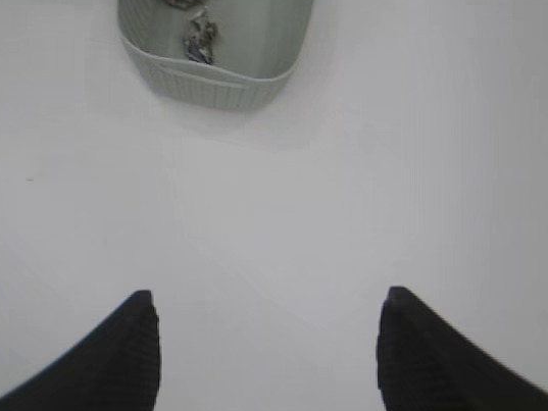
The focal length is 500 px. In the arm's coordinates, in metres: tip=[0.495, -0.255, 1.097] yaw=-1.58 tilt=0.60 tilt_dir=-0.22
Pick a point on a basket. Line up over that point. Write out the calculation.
Basket: pixel (211, 74)
Spot straight below the gripper: (208, 285)
Error right in the picture ≈ -0.002 m
Error up in the picture ≈ 0.164 m
Picture right, in the arm's axes = (cos(yaw), sin(yaw)) = (cos(-1.58), sin(-1.58)) = (-0.009, -1.000)
Picture up, in the arm's axes = (-sin(yaw), cos(yaw)) = (1.000, -0.009)
Move = error right × picture right + error up × picture up = -0.002 × (-0.009, -1.000) + 0.164 × (1.000, -0.009) = (0.164, 0.001) m
Goal = tip + move = (0.495, -0.255) + (0.164, 0.001) = (0.659, -0.254) m
Length of the move = √(0.164² + 0.001²) = 0.164 m
Lined up to begin with (within 0.02 m)? 0.164 ≥ 0.02, so no
